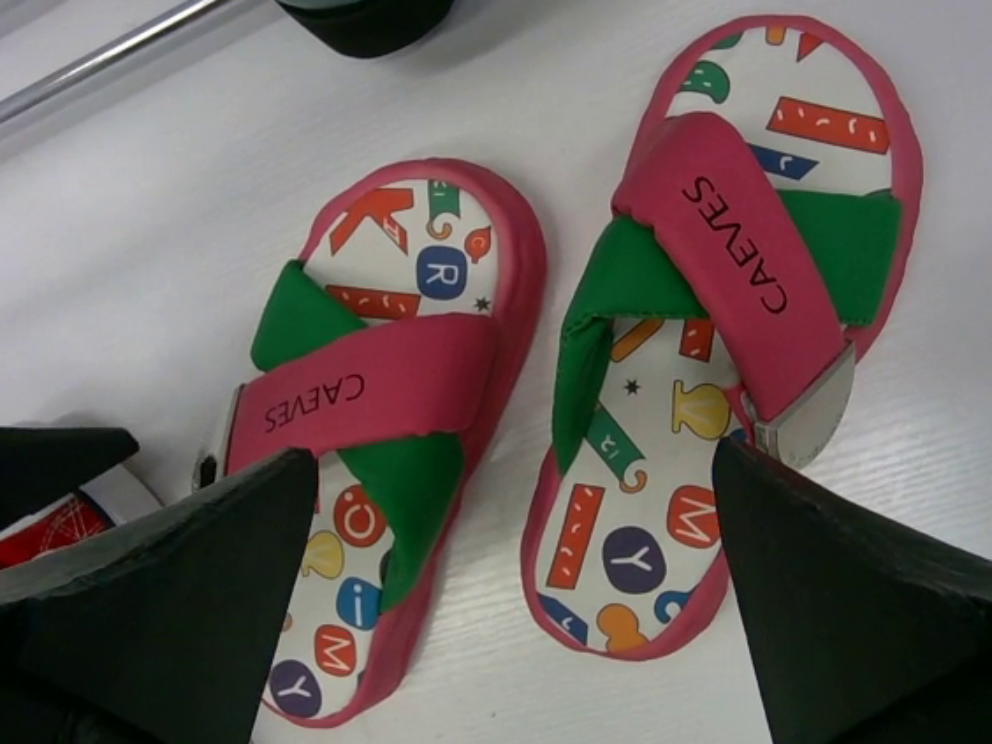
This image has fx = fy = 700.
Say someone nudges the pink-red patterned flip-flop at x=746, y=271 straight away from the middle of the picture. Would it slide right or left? right
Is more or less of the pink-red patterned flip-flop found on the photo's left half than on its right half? less
